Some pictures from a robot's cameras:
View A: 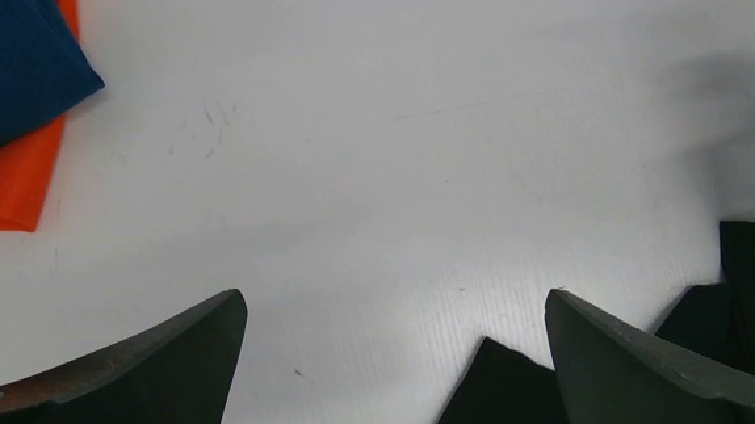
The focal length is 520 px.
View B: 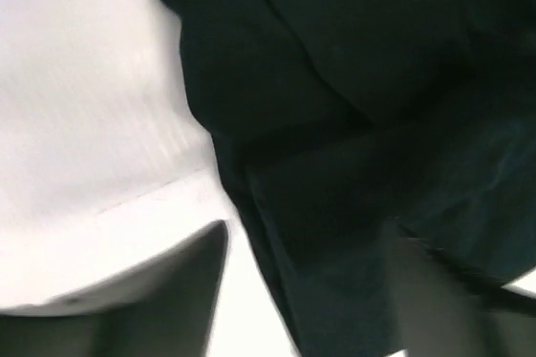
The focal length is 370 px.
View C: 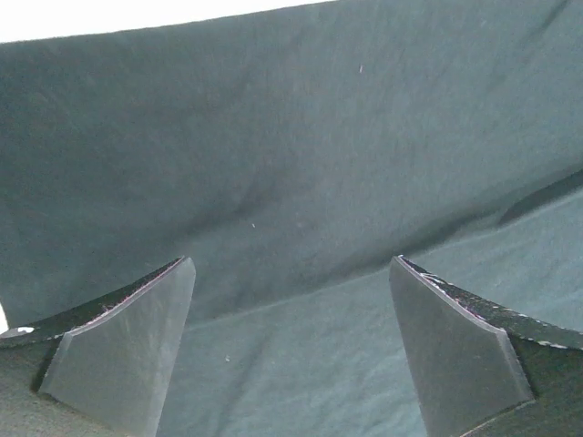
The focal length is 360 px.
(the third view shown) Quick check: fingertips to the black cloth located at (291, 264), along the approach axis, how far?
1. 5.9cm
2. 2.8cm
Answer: 2. 2.8cm
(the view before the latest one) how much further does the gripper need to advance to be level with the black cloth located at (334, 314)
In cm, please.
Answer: 0.6cm
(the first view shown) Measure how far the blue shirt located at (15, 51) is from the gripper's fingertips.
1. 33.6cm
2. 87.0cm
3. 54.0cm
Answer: 1. 33.6cm
